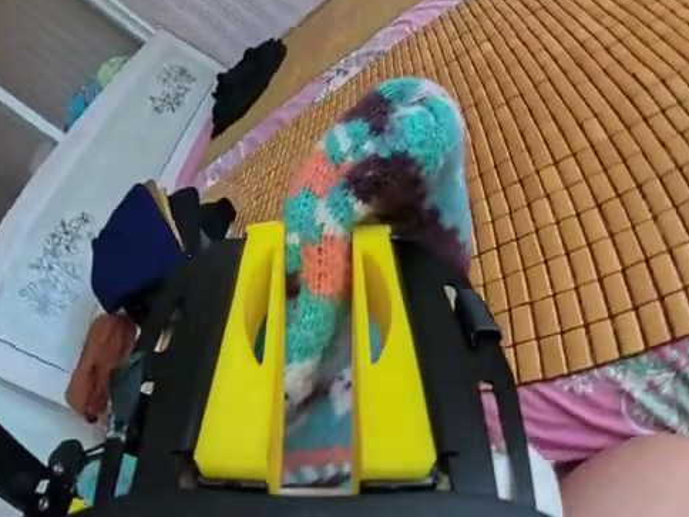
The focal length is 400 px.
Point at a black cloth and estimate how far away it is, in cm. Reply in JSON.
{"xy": [238, 89], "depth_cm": 167.1}
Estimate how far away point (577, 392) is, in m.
0.287
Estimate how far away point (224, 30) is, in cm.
198.2
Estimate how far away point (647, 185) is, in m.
0.322
